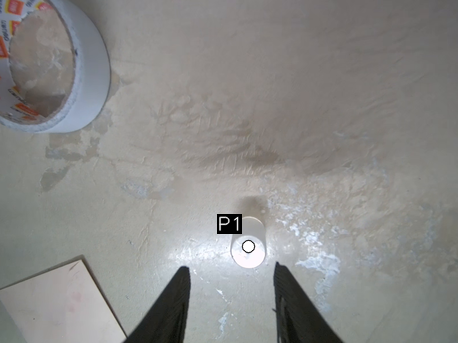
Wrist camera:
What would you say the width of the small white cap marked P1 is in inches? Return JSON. {"answer_in": 0.9}
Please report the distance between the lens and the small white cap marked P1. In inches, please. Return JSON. {"answer_in": 5.2}
